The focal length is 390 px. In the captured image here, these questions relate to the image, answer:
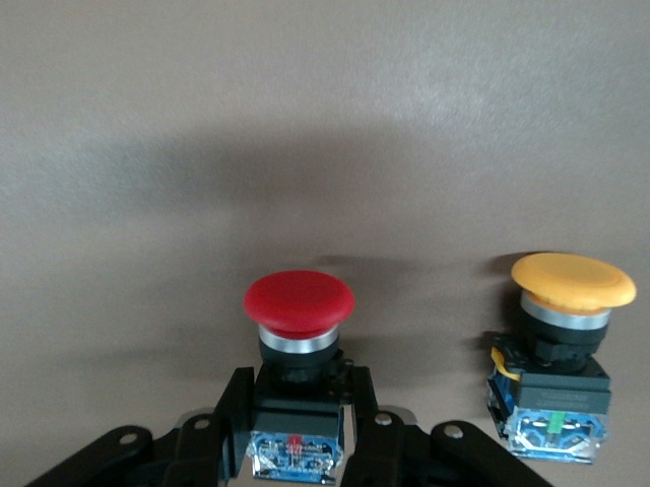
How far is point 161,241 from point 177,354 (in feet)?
0.181

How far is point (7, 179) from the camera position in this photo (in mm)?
169

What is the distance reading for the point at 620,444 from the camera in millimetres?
178

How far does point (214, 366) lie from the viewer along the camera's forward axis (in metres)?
0.185

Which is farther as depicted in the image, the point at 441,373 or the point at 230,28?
the point at 441,373

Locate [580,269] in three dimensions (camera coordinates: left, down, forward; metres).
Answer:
(-0.094, 0.009, 0.144)

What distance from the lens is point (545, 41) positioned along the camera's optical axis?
0.137 m

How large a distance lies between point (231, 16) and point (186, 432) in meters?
0.142

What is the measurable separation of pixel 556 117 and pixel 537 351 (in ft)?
0.284

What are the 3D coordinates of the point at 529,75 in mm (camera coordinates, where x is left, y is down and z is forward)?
(-73, -61, 141)

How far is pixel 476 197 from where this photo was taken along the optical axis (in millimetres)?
154

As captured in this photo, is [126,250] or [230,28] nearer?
[230,28]

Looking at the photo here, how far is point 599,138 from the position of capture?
144 millimetres

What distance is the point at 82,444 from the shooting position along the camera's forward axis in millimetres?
205

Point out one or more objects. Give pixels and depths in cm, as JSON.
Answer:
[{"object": "yellow-capped button", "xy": [571, 305], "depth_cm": 13.6}]

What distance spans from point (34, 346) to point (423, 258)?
191 mm

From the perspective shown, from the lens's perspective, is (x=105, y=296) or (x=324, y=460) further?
(x=105, y=296)

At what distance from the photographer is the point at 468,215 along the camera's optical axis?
0.156 meters
